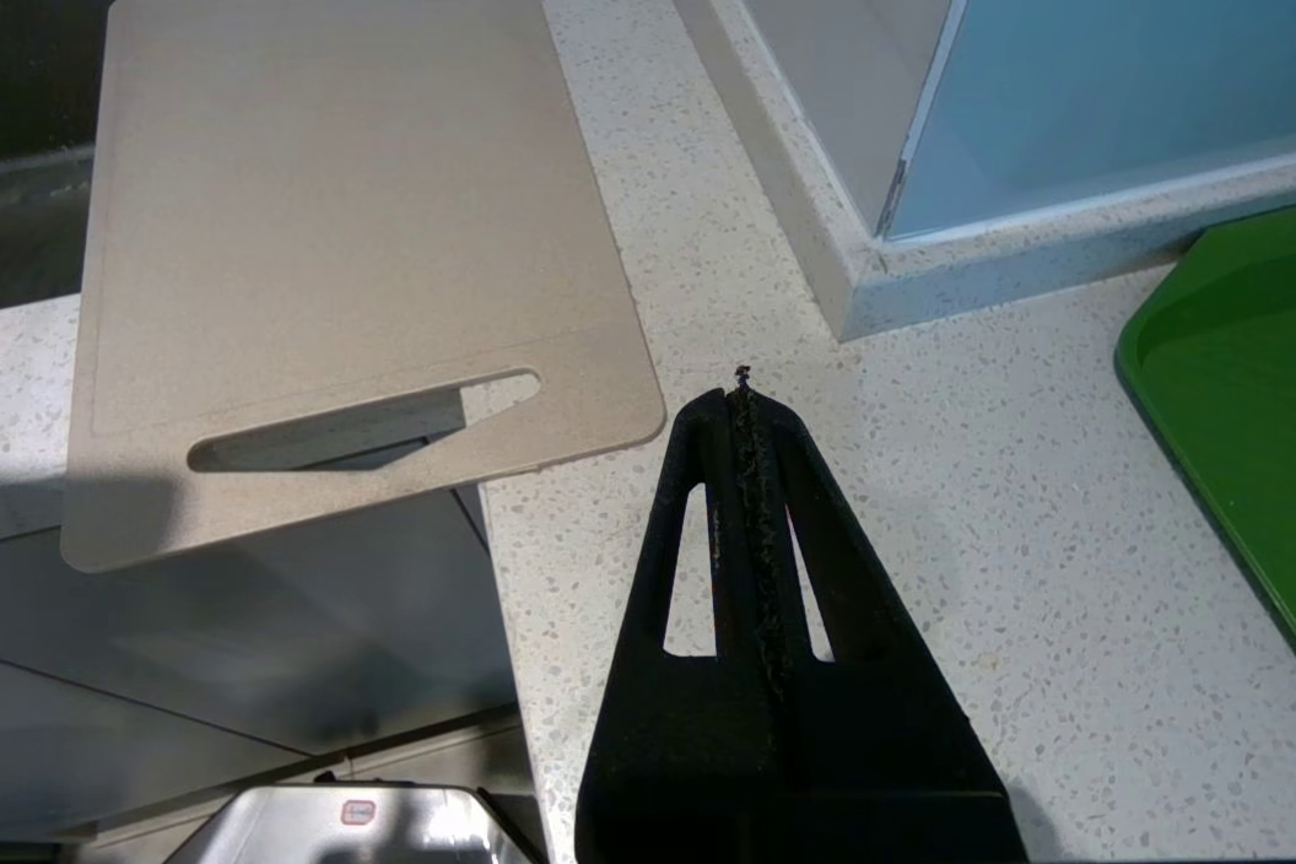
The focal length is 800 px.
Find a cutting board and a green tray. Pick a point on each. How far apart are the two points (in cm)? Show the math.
Cutting board: at (355, 259), depth ≈ 38.1 cm
Green tray: at (1281, 339), depth ≈ 35.0 cm
Difference in the image plane ≈ 42.7 cm
Depth difference = 38.1 - 35.0 = 3.1 cm
Distance = √(difference in the image plane² + depth difference²) = √(42.7² + 3.1²) = 42.8 cm
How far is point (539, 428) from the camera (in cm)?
33.5
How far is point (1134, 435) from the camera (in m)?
0.329
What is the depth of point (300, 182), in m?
0.405
